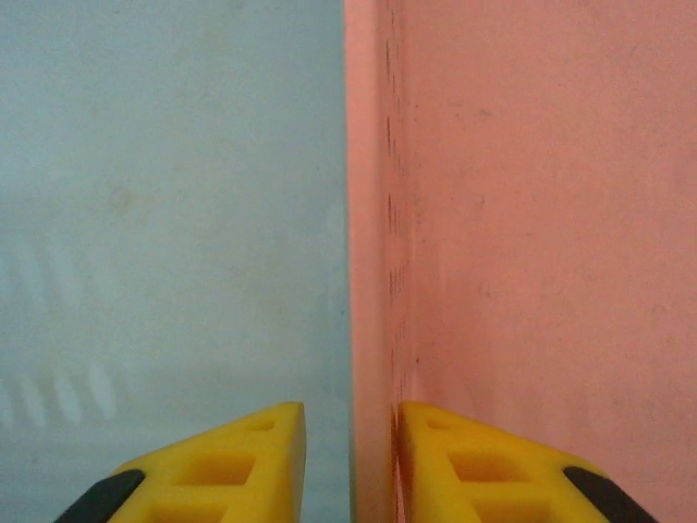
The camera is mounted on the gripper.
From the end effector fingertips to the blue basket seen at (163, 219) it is 11.3 centimetres.
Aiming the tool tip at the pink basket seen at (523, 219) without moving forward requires 5.9 centimetres to the right and 2.2 centimetres up.
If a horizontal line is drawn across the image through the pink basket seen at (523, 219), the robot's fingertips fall below it.
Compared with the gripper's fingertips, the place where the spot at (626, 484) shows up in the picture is lower.
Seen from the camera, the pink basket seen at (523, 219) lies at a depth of 14.4 centimetres.
